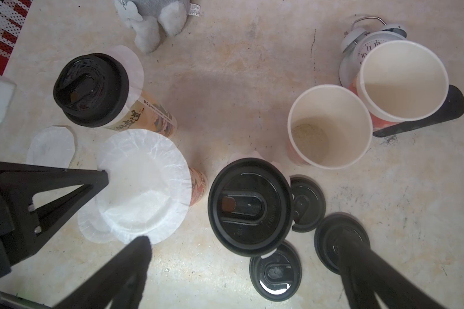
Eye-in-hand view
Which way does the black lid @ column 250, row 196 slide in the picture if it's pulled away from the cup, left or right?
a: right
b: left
b
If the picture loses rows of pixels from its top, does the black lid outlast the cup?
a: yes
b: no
a
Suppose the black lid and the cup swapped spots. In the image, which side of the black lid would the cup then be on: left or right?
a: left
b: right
a
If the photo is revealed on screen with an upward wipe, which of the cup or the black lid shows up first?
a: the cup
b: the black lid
b
